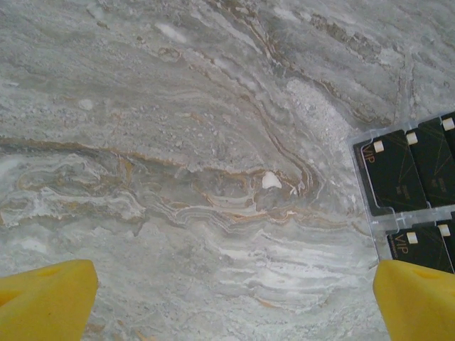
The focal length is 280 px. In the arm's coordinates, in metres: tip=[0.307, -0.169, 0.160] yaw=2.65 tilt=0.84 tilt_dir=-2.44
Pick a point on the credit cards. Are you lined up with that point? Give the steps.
Credit cards: at (396, 174)
Spot straight below the gripper: (166, 267)
Gap right in the picture: about 0.227 m
Gap up in the picture: about 0.092 m
Picture right, in the arm's axes = (cos(yaw), sin(yaw)) = (cos(2.65), sin(2.65)) = (-0.882, 0.472)
Picture up, in the arm's axes = (-sin(yaw), cos(yaw)) = (-0.472, -0.882)
Move = gap right * picture right + gap up * picture up = 0.227 * (-0.882, 0.472) + 0.092 * (-0.472, -0.882) = (-0.244, 0.026) m
Goal = tip + move = (0.307, -0.169) + (-0.244, 0.026) = (0.063, -0.143) m
Length of the move = sqrt((-0.244)^2 + 0.026^2) = 0.245 m
Lined up (within 0.02 m)? 0.245 >= 0.02, so no
